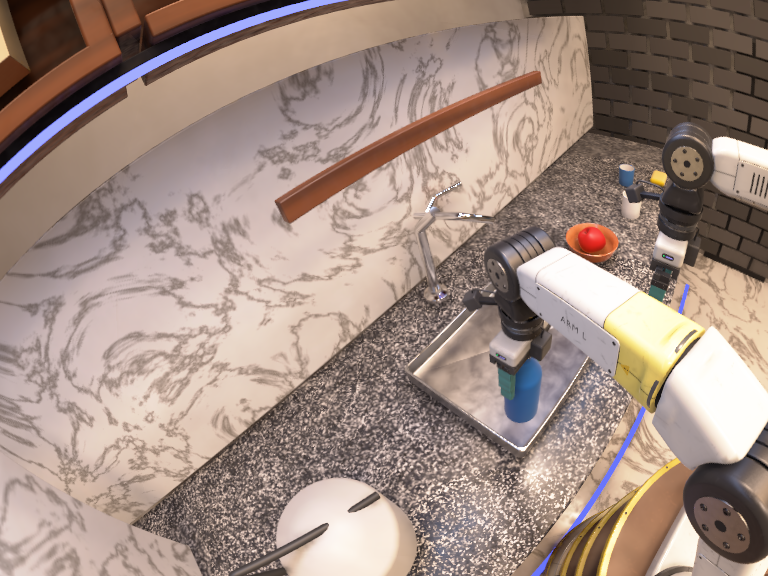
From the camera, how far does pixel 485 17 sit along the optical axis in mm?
1616

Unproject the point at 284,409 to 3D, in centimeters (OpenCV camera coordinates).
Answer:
(-29.6, 36.2, 94.4)

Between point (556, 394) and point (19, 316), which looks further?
point (556, 394)

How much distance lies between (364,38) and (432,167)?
2.757 feet

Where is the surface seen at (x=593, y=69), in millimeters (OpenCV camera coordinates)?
(1456, -1519, 1717)

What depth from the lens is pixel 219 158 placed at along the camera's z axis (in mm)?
582

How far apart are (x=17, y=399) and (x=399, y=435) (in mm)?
928

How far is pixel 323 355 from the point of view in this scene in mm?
953

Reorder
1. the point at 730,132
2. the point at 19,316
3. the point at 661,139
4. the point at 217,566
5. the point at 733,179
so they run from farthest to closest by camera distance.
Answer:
the point at 661,139
the point at 730,132
the point at 217,566
the point at 19,316
the point at 733,179

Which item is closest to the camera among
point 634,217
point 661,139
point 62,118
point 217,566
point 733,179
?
point 62,118

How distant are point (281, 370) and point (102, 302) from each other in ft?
1.623

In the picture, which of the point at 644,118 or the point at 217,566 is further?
the point at 644,118

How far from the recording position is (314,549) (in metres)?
0.420

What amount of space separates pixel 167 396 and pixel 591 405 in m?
1.012

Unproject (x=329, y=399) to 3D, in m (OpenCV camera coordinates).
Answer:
(-0.156, 0.318, 0.931)

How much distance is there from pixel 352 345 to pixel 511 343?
0.678m

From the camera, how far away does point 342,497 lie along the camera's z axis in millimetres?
504

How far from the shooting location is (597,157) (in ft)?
4.981

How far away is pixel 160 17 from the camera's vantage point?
210 millimetres

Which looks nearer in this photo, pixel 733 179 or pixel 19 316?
pixel 733 179

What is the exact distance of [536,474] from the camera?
0.617 m

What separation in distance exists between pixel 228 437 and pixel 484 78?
1370 mm

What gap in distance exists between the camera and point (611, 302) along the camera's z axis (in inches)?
9.70
